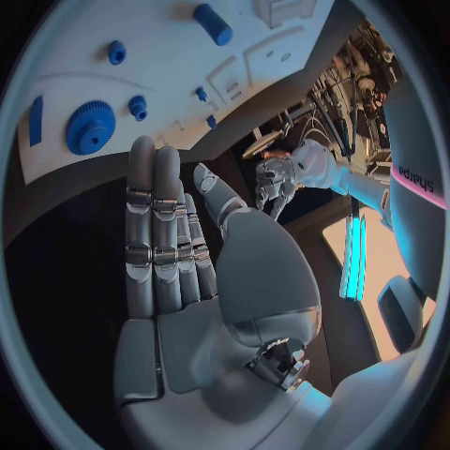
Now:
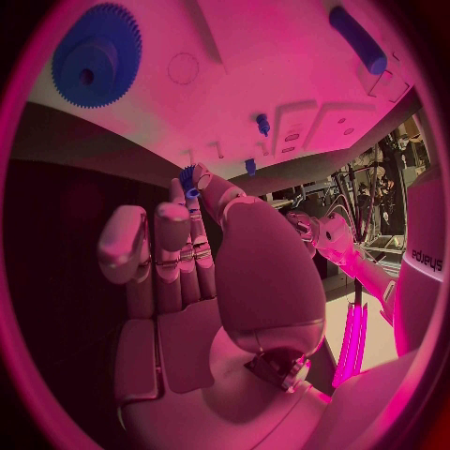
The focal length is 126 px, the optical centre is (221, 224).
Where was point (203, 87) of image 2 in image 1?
[150, 101]
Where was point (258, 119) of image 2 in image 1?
[197, 92]
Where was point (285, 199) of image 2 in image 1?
[274, 131]
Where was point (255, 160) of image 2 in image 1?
[214, 115]
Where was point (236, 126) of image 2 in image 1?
[184, 104]
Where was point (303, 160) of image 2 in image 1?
[261, 95]
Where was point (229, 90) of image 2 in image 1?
[166, 92]
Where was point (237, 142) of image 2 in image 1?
[191, 112]
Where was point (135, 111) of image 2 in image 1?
[117, 137]
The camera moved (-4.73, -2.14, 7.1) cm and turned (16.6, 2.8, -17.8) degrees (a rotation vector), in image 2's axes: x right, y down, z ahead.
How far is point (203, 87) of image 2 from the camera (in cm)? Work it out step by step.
Same point in image 1: (150, 101)
Lens distortion: too large to triangulate
Estimated depth ≈ 8.3 cm
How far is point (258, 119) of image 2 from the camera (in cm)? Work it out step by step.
Same point in image 1: (197, 92)
Lens distortion: too large to triangulate
Estimated depth ≈ 12.9 cm
